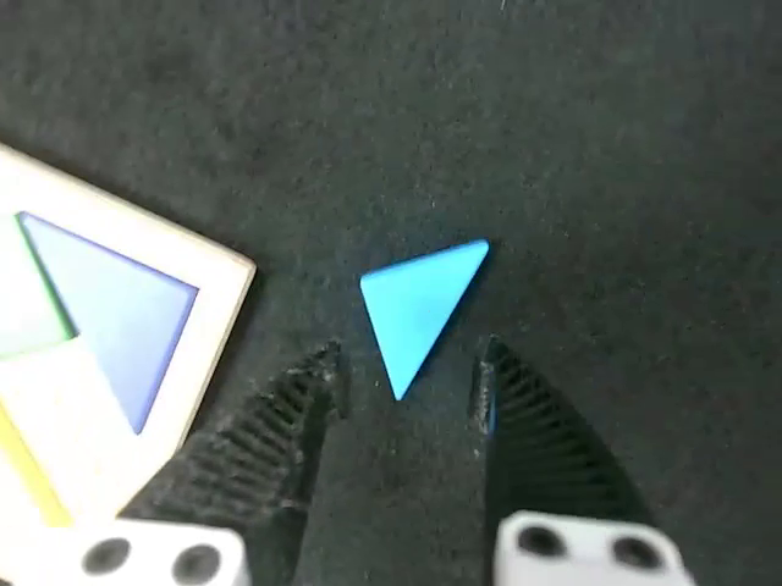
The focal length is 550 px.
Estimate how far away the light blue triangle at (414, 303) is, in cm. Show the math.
Actual size ≈ 2.5 cm
Edge pixels: (365, 275), (446, 322)
Apparent size = √((446 - 365)² + (322 - 275)²) = 94 px
Distance from the camera = focal length × actual size / apparent size = 550 × 2.5 / 94 = 14.6 cm
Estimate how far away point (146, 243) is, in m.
0.14
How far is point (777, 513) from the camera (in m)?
0.17
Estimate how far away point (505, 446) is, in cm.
9.6
